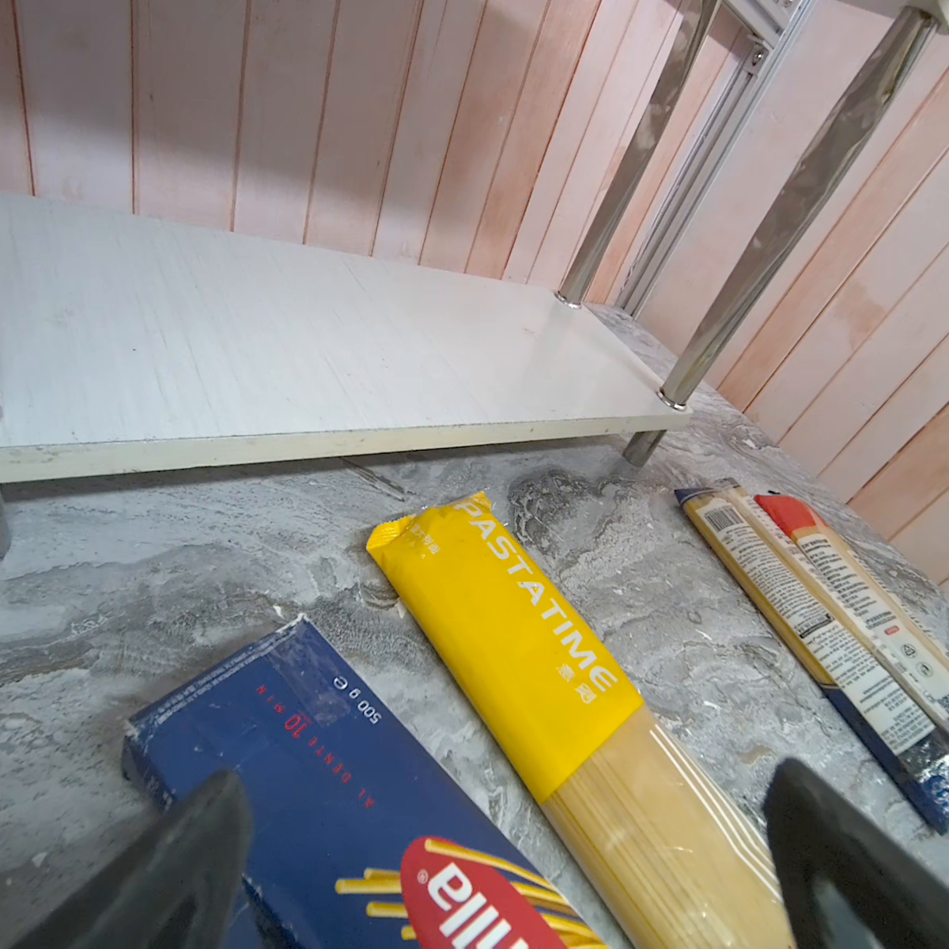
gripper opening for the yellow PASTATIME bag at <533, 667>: 7.2 cm.
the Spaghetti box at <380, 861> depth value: 16.8 cm.
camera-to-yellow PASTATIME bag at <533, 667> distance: 26.0 cm.
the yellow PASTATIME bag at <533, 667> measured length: 14.6 cm.
